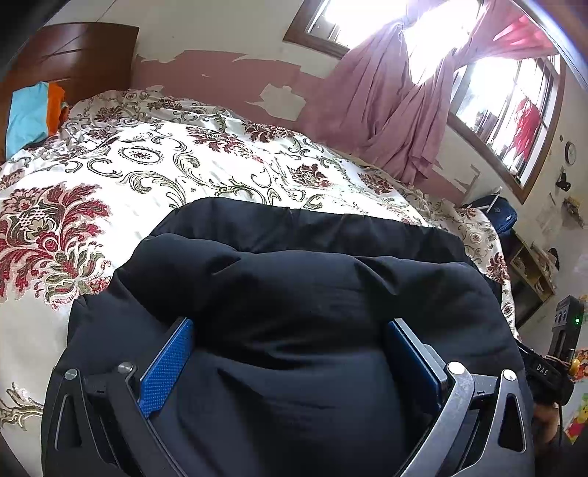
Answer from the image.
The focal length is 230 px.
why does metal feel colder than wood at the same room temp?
Metal conducts heat away from your skin faster than wood does.
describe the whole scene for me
A dark puffy garment is bunched up close to the camera on a bed with a patterned cover. Behind it are bright windows with pinkish curtains and a wall with patchy paint. Two gripper jaws with blue pads show at the bottom of the view.
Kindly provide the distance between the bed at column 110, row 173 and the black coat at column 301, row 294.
0.273 m
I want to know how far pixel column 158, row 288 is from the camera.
0.110 m
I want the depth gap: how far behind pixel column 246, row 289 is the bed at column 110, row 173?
0.094 m
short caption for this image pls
Robot gripper at a bedside garment
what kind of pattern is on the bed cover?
Floral and scrollwork
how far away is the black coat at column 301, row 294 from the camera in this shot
0.102 m
